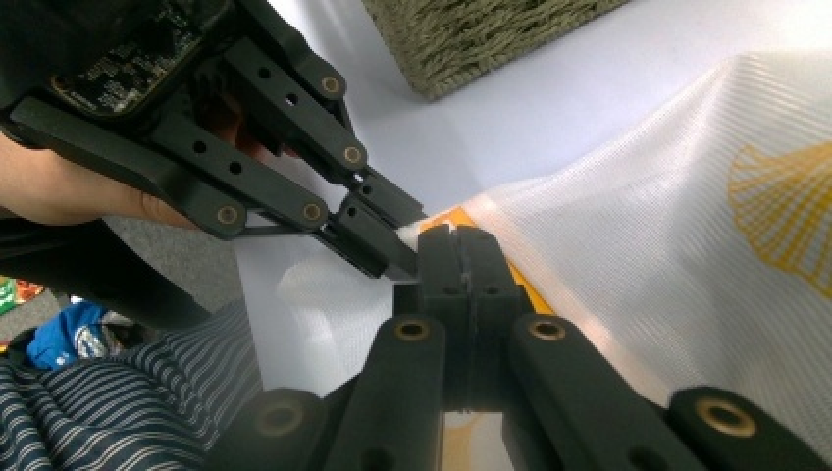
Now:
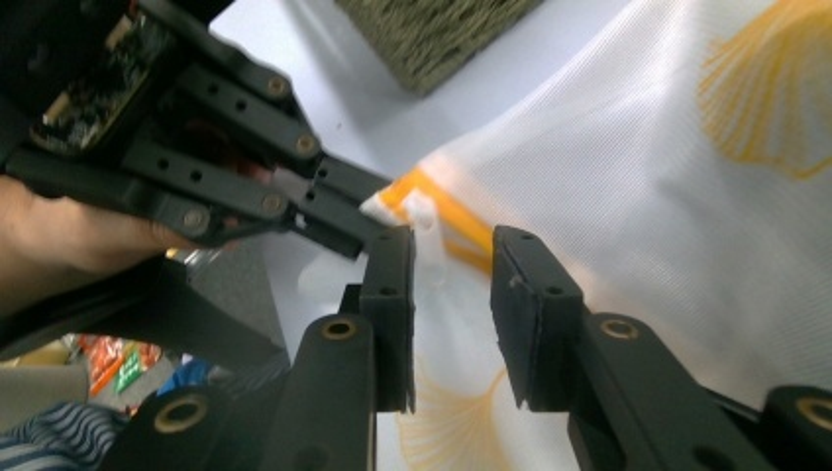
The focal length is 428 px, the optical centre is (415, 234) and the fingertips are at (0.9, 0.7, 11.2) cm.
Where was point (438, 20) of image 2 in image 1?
[467, 32]
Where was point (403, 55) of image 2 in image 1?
[424, 58]
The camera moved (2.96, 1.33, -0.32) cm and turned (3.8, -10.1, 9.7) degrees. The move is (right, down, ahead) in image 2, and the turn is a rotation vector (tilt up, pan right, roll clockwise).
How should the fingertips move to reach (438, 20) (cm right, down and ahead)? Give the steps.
In image 1: (467, 32)
Lens distortion: small
With the camera's turn undone = (467, 32) rotated by (-3.8, 10.1, -9.7) degrees = (510, 48)
Parallax in x = 510 − 438 = 72 px
Pixels from centre = 510 − 415 = 95 px
Depth = (focal length × move right − pixels from centre × move ahead) / parallax = (428 × 2.96 − 95 × (-0.32)) / 72 = (1266.88 − (-30.4)) / 72 = 1297.28 / 72 = 18.0 cm
Right of the camera = (x − centre x) × depth / focal length = (438 − 415) × 18.0 / 428 = 1.0 cm
Down from the camera = (y − centre y) × depth / focal length = (20 − 234) × 18.0 / 428 = -9.0 cm
From the fingertips = (right, down, depth) − fingertips = (1.0, -9.0, 18.0) − (0.9, 0.7, 11.2) = (0.1, -9.7, 6.8) cm
Would closing now pinch that exact spot? no
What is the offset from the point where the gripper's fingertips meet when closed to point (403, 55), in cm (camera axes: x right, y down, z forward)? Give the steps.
In image 1: (424, 58)
Lens distortion: small
With the camera's turn undone = (424, 58) rotated by (-3.8, 10.1, -9.7) degrees = (472, 83)
Parallax in x = 472 − 403 = 69 px
Pixels from centre = 472 − 415 = 57 px
Depth = (focal length × move right − pixels from centre × move ahead) / parallax = (428 × 2.96 − 57 × (-0.32)) / 69 = (1266.88 − (-18.24)) / 69 = 1285.12 / 69 = 18.6 cm
Right of the camera = (x − centre x) × depth / focal length = (403 − 415) × 18.6 / 428 = -0.5 cm
Down from the camera = (y − centre y) × depth / focal length = (55 − 234) × 18.6 / 428 = -7.8 cm
From the fingertips = (right, down, depth) − fingertips = (-0.5, -7.8, 18.6) − (0.9, 0.7, 11.2) = (-1.4, -8.5, 7.4) cm
Would closing now pinch that exact spot? no
